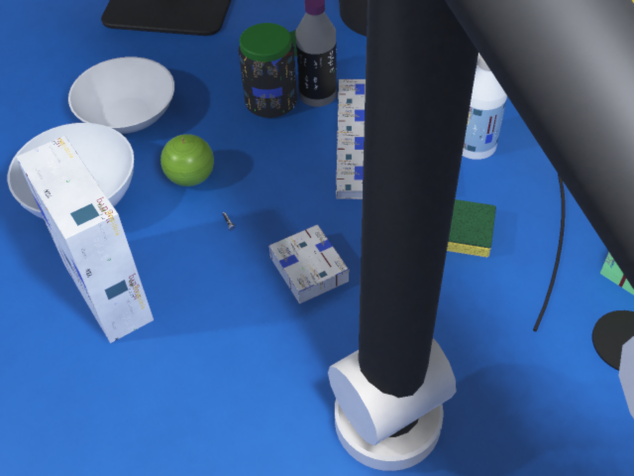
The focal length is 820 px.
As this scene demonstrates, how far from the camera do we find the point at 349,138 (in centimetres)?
124.3

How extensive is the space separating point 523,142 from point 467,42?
78.5 centimetres

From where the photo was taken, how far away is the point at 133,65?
133.2 cm

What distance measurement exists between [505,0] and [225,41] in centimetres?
108.8

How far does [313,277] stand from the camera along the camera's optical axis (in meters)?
1.070

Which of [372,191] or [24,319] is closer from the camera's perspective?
[372,191]

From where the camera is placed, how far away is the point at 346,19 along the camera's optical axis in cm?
143.1

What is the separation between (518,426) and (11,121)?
905 millimetres

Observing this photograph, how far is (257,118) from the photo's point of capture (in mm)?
1301

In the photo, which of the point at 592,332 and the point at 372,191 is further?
the point at 592,332

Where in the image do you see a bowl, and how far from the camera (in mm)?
(122, 93), 1337 mm

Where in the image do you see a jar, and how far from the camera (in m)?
(267,69), 1.217 m

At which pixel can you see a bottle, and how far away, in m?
[483, 114], 1.162 m

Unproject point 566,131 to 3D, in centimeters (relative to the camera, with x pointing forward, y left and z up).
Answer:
(38.2, -11.6, 5.0)

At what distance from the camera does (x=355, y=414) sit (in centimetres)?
88.4

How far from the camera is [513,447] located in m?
0.948

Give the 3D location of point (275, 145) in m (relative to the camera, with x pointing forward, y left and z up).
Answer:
(1.263, 0.064, 0.143)

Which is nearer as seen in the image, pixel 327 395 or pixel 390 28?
pixel 390 28

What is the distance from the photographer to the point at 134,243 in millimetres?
1150

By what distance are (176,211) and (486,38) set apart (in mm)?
834
